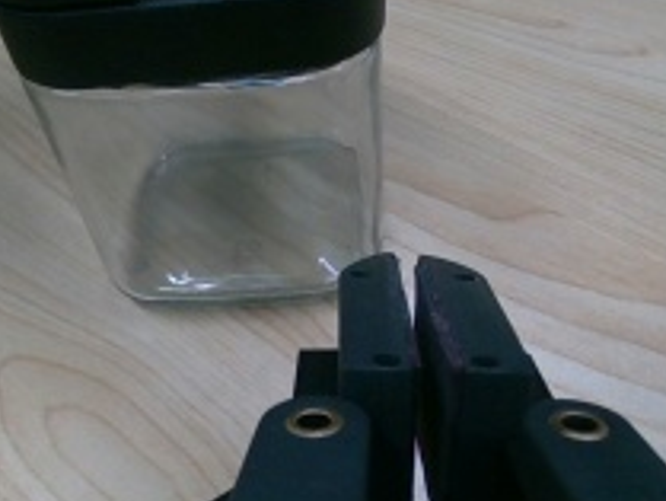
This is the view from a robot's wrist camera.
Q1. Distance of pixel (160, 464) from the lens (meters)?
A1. 0.15

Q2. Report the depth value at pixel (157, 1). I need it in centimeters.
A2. 12

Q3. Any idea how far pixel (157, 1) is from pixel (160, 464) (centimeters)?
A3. 9

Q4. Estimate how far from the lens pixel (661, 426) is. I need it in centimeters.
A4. 15

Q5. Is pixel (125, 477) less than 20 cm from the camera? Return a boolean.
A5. true

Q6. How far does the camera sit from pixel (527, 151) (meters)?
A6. 0.21

